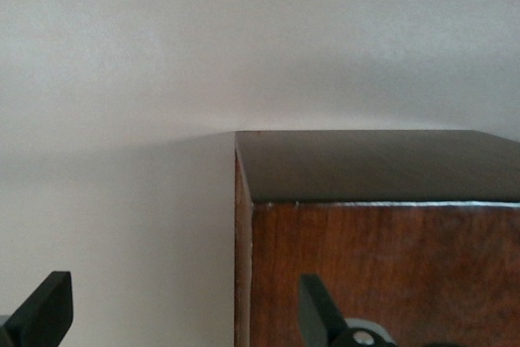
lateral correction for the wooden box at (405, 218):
right
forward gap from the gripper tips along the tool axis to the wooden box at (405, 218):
52 millimeters
